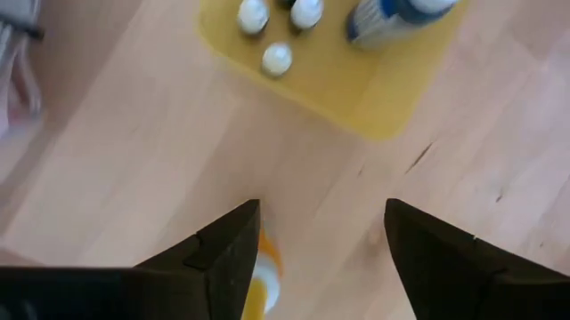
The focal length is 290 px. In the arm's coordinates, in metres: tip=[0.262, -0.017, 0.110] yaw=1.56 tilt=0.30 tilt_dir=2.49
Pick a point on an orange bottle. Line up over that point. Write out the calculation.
Orange bottle: pixel (265, 277)
Going straight down, the gripper lands at: (273, 171)
Gap right in the image ≈ -0.016 m
Gap up in the image ≈ -0.040 m
Image right, in the arm's axes = (cos(yaw), sin(yaw)) = (cos(1.56), sin(1.56)) = (0.011, 1.000)
Image up, in the arm's axes = (-sin(yaw), cos(yaw)) = (-1.000, 0.011)
Move = gap right × image right + gap up × image up = -0.016 × (0.011, 1.000) + (-0.040) × (-1.000, 0.011) = (0.040, -0.016) m
Target = tip + move = (0.262, -0.017) + (0.040, -0.016) = (0.302, -0.033) m
Distance to move = √(0.040² + (-0.016)²) = 0.043 m
Lined up to begin with (within 0.02 m)? 0.043 ≥ 0.02, so no
